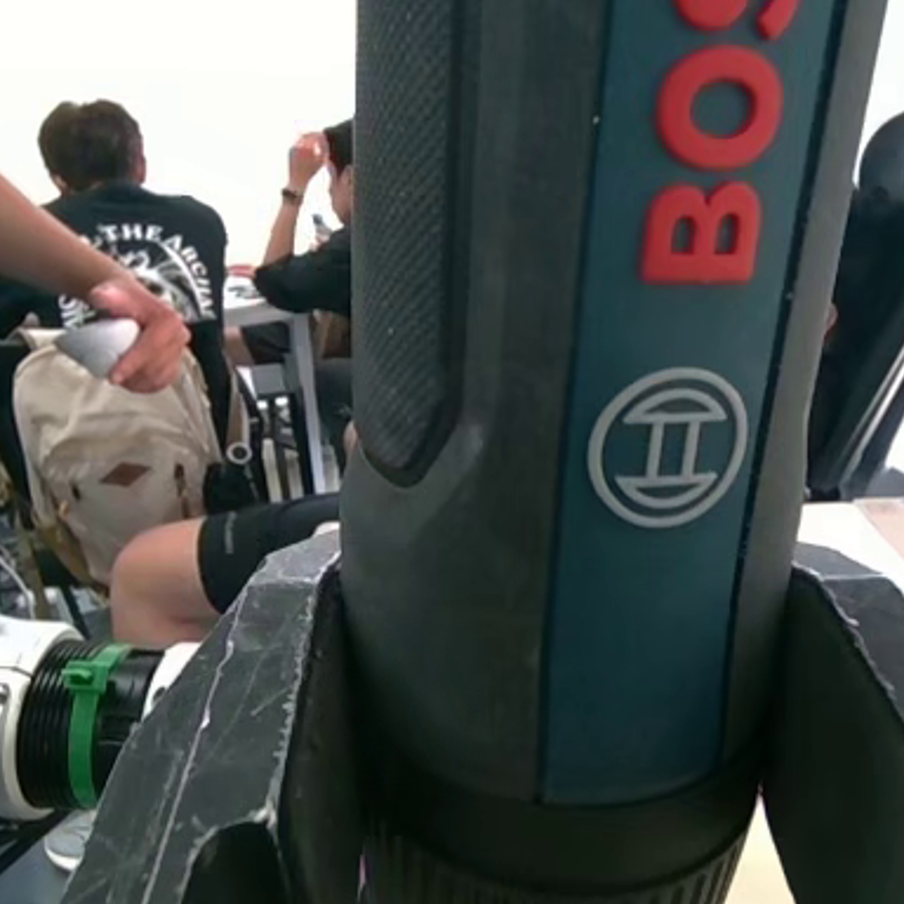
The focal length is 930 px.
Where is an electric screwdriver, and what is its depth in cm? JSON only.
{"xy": [615, 88], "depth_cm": 5.5}
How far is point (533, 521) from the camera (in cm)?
6.2
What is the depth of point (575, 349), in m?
0.06
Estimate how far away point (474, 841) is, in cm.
7.5
